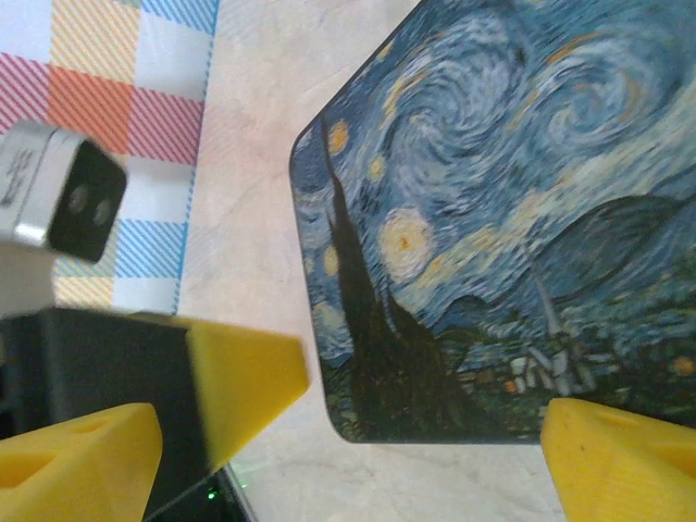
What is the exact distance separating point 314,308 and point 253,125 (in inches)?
11.47

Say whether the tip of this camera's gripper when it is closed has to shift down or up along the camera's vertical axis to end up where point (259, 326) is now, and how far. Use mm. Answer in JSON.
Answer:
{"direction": "down", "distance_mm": 24}

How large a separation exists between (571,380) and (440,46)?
96 millimetres

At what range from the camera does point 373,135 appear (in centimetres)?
14.7

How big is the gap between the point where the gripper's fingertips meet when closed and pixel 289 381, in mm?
37

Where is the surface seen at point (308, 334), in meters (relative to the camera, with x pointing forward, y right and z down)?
(0.322, -0.026, 0.054)

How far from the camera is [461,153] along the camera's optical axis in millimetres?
117

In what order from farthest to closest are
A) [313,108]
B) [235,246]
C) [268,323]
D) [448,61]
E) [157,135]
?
[157,135]
[235,246]
[268,323]
[313,108]
[448,61]

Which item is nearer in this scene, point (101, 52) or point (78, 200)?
point (78, 200)

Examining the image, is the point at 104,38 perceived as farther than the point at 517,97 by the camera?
Yes

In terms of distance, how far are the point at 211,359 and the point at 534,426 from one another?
7.9 cm

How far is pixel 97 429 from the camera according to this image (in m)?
0.078

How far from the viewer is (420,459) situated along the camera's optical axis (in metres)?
0.227

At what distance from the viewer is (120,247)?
1.959 feet

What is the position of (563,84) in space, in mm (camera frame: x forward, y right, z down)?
(94, 49, -40)

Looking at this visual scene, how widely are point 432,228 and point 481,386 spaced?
0.045m

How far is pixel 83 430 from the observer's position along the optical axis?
7.8cm

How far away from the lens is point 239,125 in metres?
0.441

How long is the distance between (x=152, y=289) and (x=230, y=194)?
27.7 cm

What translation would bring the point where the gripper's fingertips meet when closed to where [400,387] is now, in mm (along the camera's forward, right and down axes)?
(41, 17, 4)

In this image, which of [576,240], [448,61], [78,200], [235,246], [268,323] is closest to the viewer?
[576,240]

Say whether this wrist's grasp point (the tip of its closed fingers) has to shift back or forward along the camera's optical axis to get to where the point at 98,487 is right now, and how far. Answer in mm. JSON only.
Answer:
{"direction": "back", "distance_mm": 20}

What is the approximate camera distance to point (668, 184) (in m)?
0.079

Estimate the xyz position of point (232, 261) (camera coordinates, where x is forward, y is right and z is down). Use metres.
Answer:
(0.448, -0.116, -0.001)

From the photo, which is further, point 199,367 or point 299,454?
point 299,454

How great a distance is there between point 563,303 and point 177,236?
0.619m

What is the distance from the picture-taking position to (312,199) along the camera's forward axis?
0.581ft
